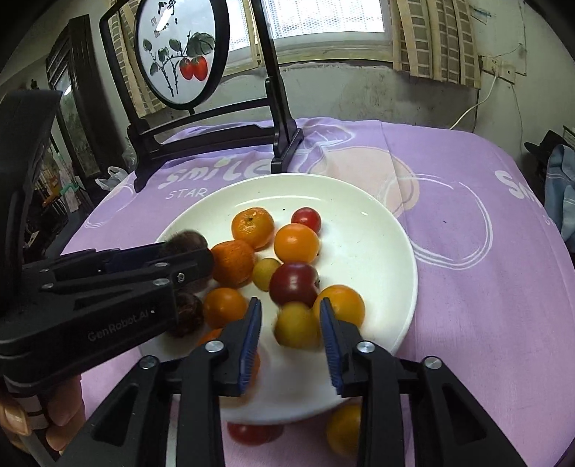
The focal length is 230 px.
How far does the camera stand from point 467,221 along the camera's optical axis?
0.196m

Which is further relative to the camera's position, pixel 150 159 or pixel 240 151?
pixel 150 159

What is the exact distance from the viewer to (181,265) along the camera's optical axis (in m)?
0.123

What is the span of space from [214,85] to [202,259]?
29.1 centimetres

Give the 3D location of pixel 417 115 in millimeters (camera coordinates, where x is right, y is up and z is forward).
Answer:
(544, 507, 752)

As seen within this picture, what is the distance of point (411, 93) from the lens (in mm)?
689

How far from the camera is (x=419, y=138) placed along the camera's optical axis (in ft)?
1.089

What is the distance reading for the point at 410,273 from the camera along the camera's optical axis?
151mm

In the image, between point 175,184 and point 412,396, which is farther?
point 175,184

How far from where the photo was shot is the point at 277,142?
12.63 inches

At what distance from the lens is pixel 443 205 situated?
0.220 meters

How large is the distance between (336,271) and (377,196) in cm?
11.1

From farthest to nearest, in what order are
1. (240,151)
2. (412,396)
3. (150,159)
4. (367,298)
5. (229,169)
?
1. (150,159)
2. (240,151)
3. (229,169)
4. (367,298)
5. (412,396)

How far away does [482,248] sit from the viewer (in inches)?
6.70

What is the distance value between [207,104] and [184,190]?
2.839ft

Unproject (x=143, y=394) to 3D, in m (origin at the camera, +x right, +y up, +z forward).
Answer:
(-0.044, -0.048, 0.045)

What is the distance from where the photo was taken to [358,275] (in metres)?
0.186

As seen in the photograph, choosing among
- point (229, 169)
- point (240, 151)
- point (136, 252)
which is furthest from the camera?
point (240, 151)

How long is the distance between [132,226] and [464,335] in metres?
0.458

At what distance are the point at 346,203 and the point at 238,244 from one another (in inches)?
4.68

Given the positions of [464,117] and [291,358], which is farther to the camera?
[464,117]

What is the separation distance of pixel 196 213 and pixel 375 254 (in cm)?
20.6

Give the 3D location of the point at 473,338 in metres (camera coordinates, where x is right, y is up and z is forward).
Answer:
(0.148, -0.080, 0.120)
